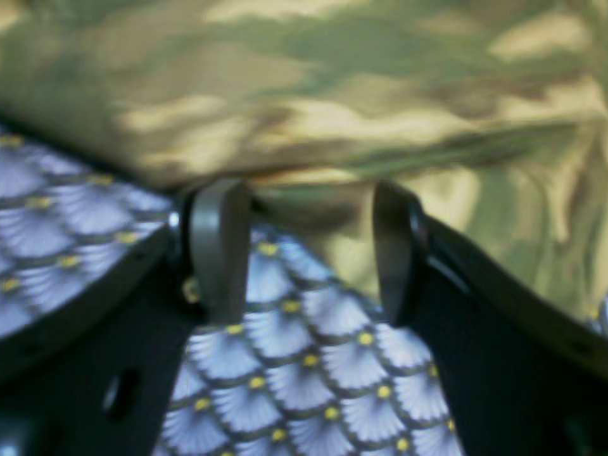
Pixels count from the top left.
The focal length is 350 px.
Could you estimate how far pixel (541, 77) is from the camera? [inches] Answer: roughly 5.8 in
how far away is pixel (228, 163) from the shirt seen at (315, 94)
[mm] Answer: roughly 44 mm
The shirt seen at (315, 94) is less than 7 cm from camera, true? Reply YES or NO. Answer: NO
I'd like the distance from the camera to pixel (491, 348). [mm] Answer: roughly 64 mm
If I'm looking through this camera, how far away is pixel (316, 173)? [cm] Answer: roughly 13.8 cm
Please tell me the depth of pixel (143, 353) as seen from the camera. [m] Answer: roughly 0.072 m
